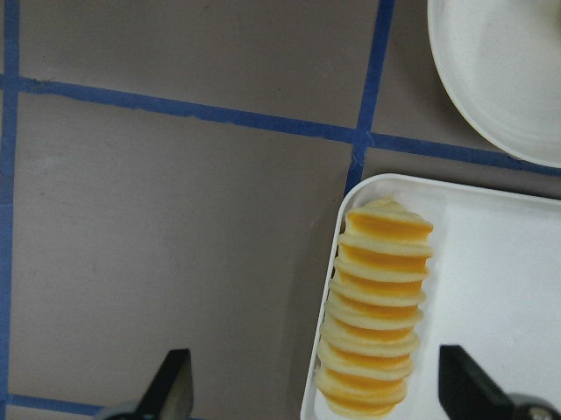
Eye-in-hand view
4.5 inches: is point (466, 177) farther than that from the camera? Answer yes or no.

yes

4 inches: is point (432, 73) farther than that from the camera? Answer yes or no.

yes

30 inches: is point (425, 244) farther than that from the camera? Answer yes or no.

no

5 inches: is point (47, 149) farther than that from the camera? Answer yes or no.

yes

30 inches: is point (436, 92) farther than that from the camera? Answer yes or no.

no

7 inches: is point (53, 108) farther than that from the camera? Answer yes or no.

yes

